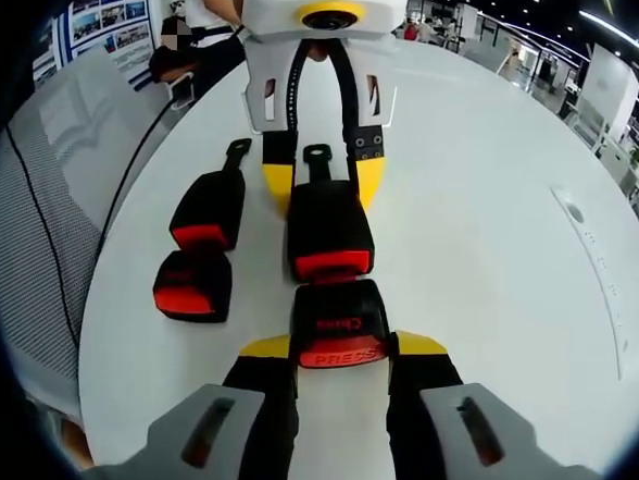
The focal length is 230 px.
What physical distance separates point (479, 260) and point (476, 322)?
0.179ft

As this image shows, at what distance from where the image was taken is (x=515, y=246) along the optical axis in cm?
15.9

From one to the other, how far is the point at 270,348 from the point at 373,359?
0.056 metres

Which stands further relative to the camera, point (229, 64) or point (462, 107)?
point (229, 64)

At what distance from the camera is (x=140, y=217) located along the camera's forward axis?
20.2cm

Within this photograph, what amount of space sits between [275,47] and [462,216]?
0.659ft

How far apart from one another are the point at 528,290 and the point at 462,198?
0.365 ft

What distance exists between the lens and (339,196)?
158 mm

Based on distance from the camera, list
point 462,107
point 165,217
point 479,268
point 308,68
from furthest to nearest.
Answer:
1. point 308,68
2. point 462,107
3. point 165,217
4. point 479,268

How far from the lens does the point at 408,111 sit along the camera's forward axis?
295 mm

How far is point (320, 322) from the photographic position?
0.113 meters

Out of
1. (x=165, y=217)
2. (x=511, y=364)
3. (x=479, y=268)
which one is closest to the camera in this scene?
(x=511, y=364)

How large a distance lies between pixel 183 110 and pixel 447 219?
1.883 meters

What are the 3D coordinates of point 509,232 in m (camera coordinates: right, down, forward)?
(0.184, -0.007, 0.169)

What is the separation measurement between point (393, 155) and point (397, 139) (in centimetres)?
3.5

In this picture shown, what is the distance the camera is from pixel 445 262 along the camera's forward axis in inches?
6.17

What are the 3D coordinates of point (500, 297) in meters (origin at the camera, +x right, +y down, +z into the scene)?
(0.140, 0.046, 0.135)

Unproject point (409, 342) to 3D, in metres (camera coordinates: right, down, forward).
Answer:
(0.040, 0.047, 0.092)

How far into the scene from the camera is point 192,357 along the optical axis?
124 millimetres

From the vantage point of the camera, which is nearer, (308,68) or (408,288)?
(408,288)

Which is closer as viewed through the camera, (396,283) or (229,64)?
(396,283)

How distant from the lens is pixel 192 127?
31.3cm

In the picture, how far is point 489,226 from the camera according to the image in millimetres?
173
